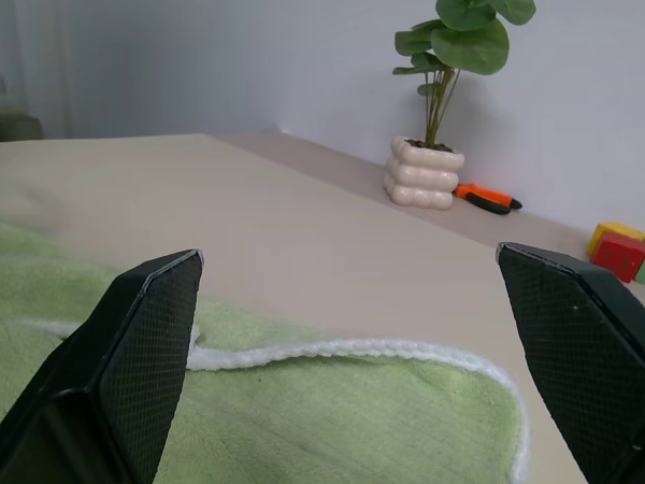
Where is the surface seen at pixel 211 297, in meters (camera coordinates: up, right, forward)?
(-0.038, -0.077, 0.290)

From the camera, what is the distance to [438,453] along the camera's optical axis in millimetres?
203

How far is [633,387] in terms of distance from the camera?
6.2 centimetres

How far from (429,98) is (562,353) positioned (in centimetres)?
56.1

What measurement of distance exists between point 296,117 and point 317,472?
766 millimetres

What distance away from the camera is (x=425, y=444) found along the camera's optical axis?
0.678ft

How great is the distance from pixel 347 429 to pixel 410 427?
0.03 metres

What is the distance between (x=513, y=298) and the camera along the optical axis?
0.319 feet

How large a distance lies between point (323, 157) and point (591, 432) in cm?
71.8

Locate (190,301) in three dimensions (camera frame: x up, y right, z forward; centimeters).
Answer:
(-1.3, -2.9, 9.4)

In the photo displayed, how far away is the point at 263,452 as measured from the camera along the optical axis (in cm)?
18.2

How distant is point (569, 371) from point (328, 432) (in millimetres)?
150

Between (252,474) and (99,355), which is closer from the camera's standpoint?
(99,355)

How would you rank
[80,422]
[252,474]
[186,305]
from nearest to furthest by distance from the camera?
[80,422]
[186,305]
[252,474]

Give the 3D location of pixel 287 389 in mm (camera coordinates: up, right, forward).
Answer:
(-77, -18, 221)

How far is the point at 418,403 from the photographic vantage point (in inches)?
9.09

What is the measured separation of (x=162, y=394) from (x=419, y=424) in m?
0.18

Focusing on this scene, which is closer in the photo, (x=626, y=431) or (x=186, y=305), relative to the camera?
(x=626, y=431)

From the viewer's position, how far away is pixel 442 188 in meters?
0.59

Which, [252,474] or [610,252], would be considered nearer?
[252,474]

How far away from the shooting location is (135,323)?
6.5 centimetres

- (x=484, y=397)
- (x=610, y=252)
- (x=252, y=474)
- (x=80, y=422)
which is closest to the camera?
(x=80, y=422)

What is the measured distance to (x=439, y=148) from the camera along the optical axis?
23.76 inches
